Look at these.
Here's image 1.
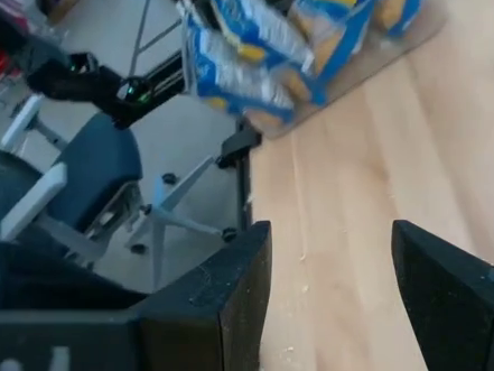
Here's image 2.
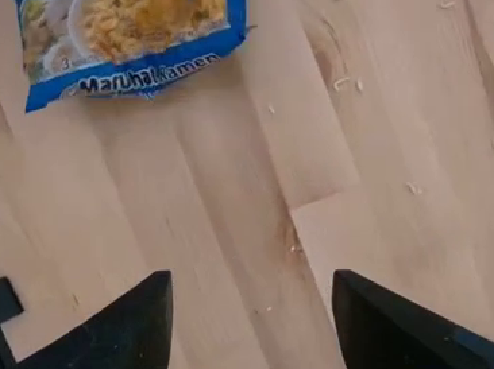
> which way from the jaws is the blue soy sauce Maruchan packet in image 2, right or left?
Left.
